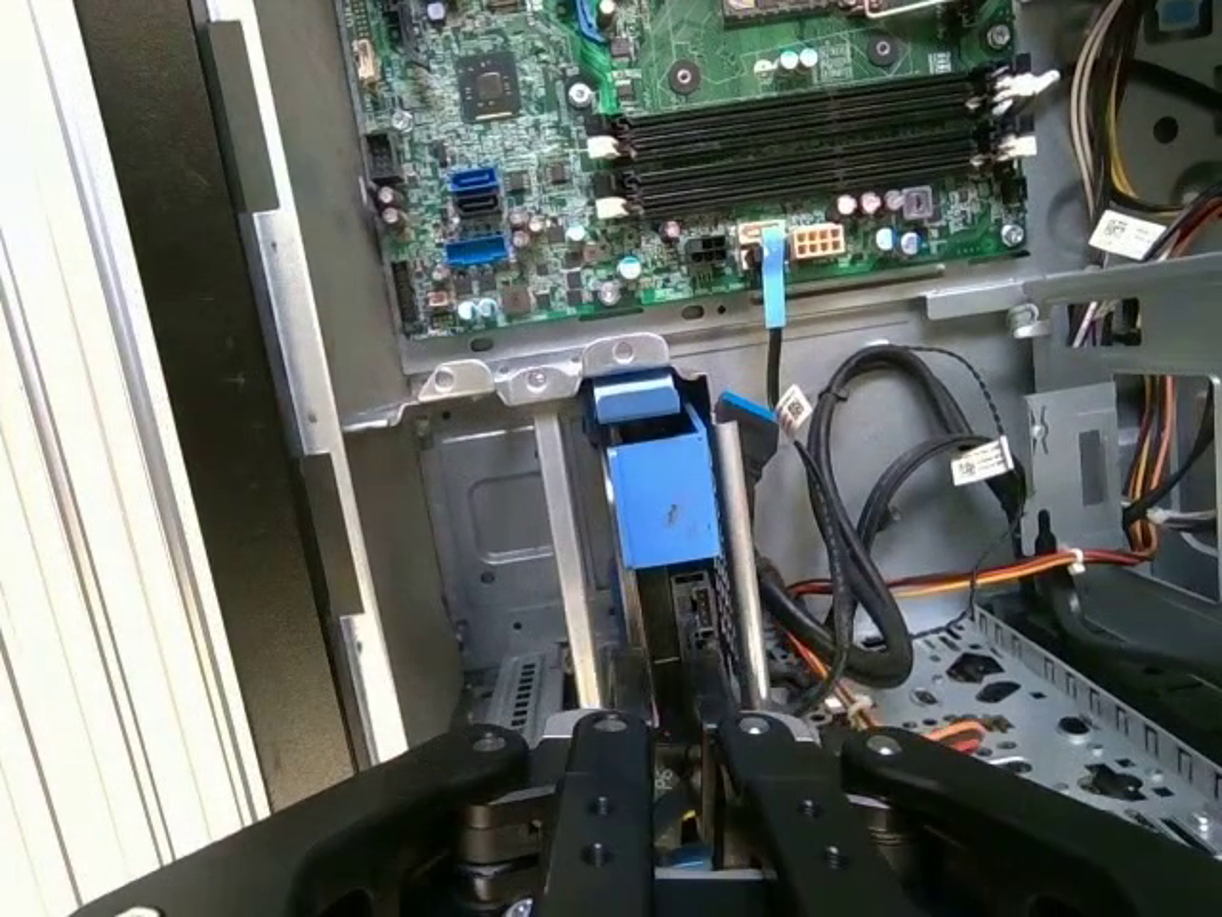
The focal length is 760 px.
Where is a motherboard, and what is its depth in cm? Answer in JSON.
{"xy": [579, 157], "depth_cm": 28.3}
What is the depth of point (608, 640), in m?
0.17
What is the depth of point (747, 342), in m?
0.31
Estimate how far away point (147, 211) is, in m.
0.13
